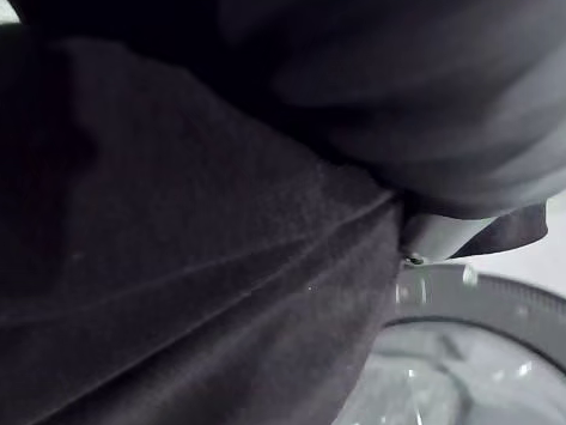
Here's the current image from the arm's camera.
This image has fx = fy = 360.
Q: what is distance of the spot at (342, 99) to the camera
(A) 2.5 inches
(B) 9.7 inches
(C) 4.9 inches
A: (A) 2.5 inches
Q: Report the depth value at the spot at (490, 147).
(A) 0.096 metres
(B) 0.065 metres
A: (B) 0.065 metres
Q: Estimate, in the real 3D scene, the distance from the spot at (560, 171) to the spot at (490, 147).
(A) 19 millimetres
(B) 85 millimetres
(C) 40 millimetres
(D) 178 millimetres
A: (A) 19 millimetres
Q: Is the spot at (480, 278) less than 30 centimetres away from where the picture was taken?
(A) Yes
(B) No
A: (B) No
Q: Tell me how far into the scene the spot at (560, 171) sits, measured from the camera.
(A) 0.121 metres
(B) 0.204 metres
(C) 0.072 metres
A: (C) 0.072 metres
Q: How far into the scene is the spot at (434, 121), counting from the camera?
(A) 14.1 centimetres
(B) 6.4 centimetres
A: (B) 6.4 centimetres
